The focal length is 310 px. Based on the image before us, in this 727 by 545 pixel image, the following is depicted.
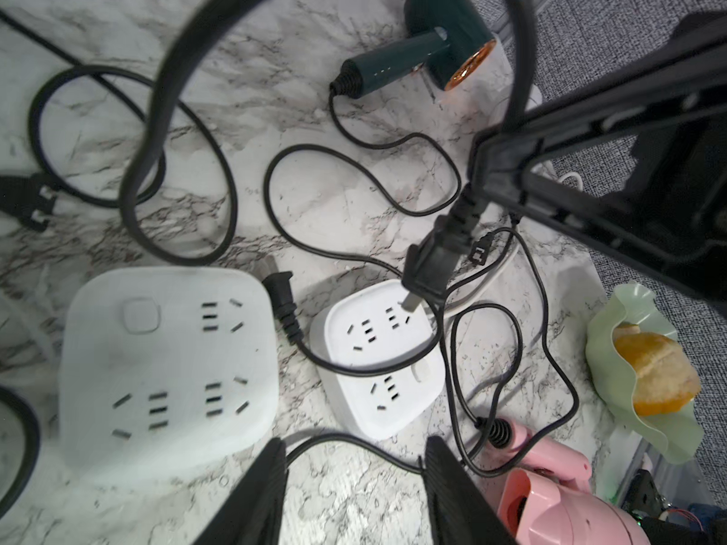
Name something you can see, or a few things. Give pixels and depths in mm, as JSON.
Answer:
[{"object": "socket block", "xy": [387, 414], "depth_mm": 208}]

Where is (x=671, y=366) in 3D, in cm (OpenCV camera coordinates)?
(37.5, 10.8, 38.8)

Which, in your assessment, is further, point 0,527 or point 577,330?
point 577,330

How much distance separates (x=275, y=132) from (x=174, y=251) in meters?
0.127

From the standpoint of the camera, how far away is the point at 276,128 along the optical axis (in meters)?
0.257

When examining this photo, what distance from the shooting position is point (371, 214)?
0.955ft

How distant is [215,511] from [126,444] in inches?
2.64

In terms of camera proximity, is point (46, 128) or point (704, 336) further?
point (704, 336)

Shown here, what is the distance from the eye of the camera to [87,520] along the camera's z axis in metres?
0.136

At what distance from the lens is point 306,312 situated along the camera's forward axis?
0.227m

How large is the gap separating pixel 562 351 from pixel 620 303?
8.8cm

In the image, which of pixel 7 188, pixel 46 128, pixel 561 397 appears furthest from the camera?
pixel 561 397

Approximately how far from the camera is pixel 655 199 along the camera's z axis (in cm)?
8.5

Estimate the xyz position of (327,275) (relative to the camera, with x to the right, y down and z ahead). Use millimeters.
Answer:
(-30, 3, 246)

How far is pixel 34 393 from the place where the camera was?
0.138m

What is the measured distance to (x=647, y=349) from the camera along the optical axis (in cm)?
39.6

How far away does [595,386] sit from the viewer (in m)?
0.425

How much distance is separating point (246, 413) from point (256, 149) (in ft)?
0.601
